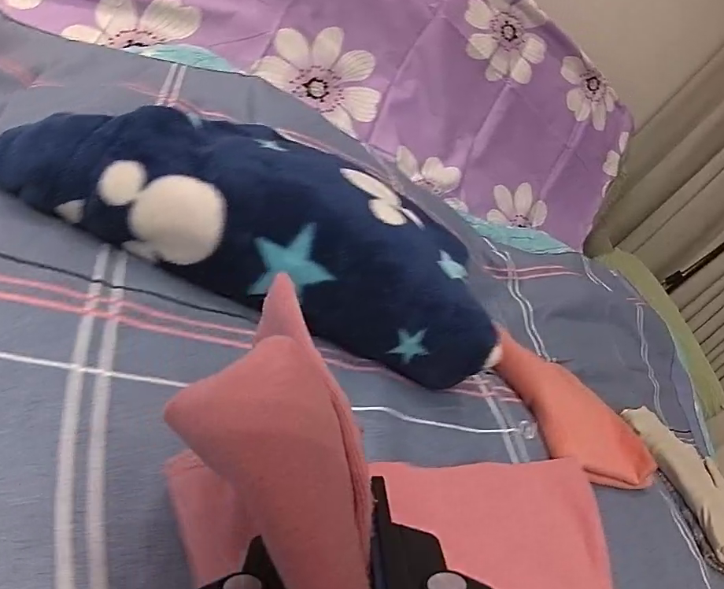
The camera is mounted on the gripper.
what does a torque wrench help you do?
it helps you tighten a bolt to a set amount of torque.
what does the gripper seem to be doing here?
it seems to be folding or picking up a piece of pink cloth on a bed.
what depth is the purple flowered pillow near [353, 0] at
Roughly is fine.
around 80 cm
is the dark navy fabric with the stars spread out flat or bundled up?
it's bundled up into a long, puffy shape.
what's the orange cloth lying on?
the plaid bed cover
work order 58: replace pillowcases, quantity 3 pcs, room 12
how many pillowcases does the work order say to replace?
it says to replace 3 pcs.
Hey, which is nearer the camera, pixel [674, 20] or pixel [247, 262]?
pixel [247, 262]
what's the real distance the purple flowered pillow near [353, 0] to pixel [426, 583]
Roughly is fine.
around 95 cm
